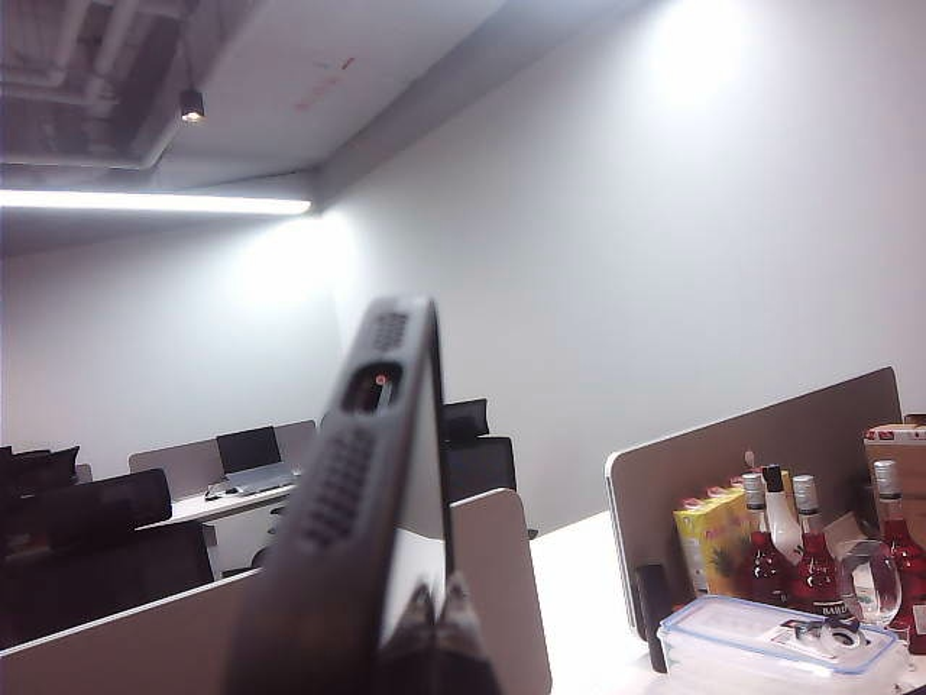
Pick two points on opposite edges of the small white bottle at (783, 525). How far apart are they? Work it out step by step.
Actual size ~ 16.2 cm
Edges: (769, 465), (793, 563)
Size in the image = sqrt((793 - 769)**2 + (563 - 465)**2) = 101 px
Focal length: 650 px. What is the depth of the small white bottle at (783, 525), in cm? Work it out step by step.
Depth = focal length * actual size / size in the image = 650 * 16.2 / 101 = 104.3 cm
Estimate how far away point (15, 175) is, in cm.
405.5
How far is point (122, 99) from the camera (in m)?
3.633
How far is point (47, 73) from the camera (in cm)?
323.2
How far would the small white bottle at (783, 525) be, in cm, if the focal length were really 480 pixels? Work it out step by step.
Depth = focal length * actual size / size in the image = 480 * 16.2 / 101 = 77.0 cm
